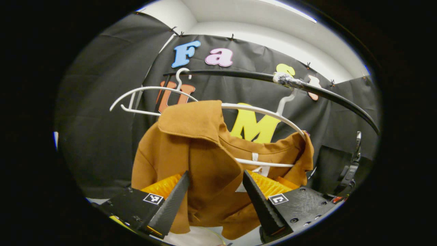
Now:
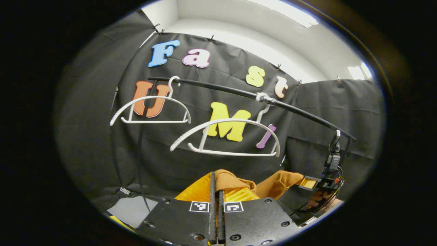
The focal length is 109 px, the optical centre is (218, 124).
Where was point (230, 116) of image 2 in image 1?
[257, 119]
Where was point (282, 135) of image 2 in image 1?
[316, 143]
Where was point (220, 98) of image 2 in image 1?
[246, 98]
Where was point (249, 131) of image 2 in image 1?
[278, 136]
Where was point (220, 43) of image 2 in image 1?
[242, 42]
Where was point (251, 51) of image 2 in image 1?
[277, 49]
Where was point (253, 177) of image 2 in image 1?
hidden
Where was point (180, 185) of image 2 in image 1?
hidden
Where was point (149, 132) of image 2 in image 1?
hidden
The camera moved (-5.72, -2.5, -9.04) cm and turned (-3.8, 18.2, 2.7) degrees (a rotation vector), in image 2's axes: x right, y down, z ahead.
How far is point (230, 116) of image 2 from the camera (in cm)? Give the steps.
Same point in image 1: (257, 119)
Lens distortion: small
Corrected for the turn = (257, 119) rotated by (3.8, -18.2, -2.7) degrees = (221, 111)
Disparity in x = 221 - 230 = -9 px, too small to triangulate
Depth ≈ 82.5 cm
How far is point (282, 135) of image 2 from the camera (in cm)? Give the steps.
Same point in image 1: (316, 143)
Lens distortion: too large to triangulate
Depth ≈ 90.9 cm
